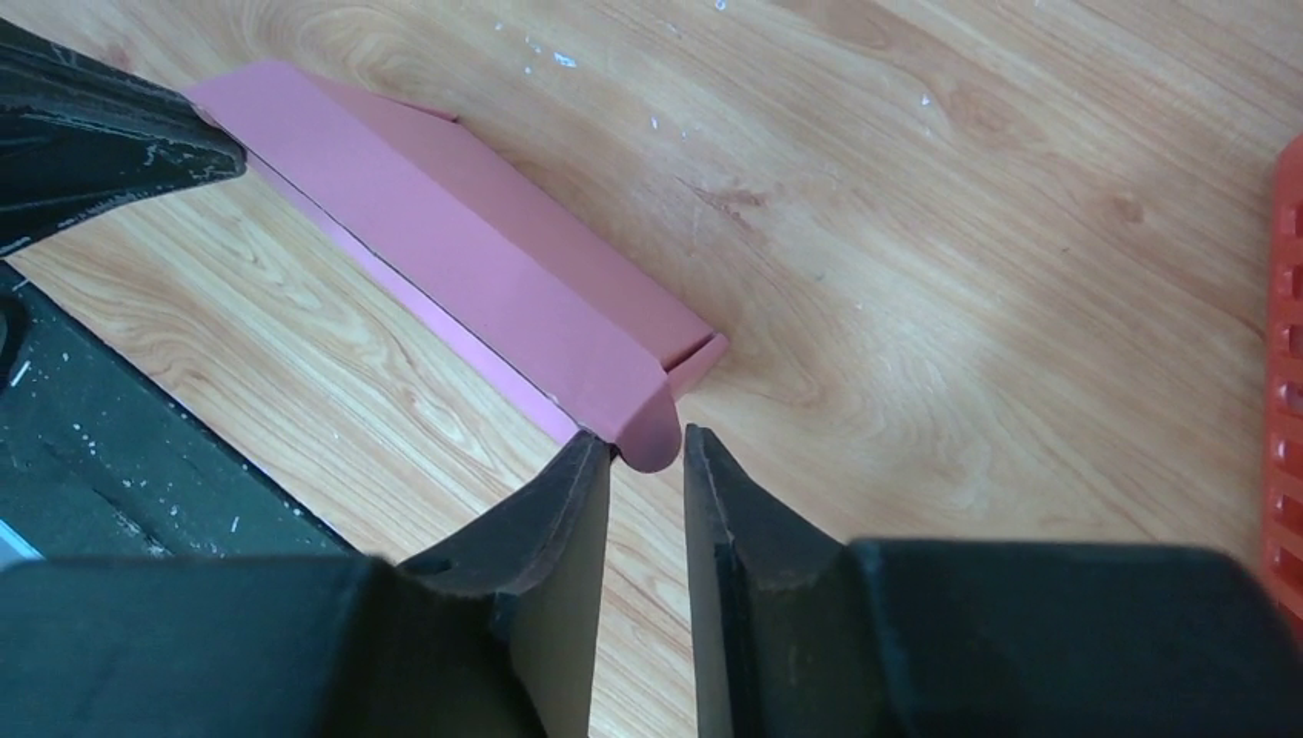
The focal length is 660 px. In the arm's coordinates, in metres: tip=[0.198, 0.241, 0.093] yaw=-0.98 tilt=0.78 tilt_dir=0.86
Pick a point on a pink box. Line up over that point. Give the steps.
Pink box: at (563, 323)
Spot straight below the gripper: (686, 392)
Offset right in the image: about -0.013 m
Offset up in the image: about 0.027 m
Image right, in the arm's axes = (cos(yaw), sin(yaw)) = (cos(-0.98), sin(-0.98)) = (0.557, -0.830)
Image up, in the arm's axes = (-sin(yaw), cos(yaw)) = (0.830, 0.557)
Move = offset right * image right + offset up * image up = -0.013 * (0.557, -0.830) + 0.027 * (0.830, 0.557) = (0.015, 0.026) m
Target = tip + move = (0.198, 0.241) + (0.015, 0.026) = (0.213, 0.267) m
Distance to move = sqrt(0.015^2 + 0.026^2) = 0.030 m
Lined up before the move (within 0.02 m)? 0.030 >= 0.02, so no
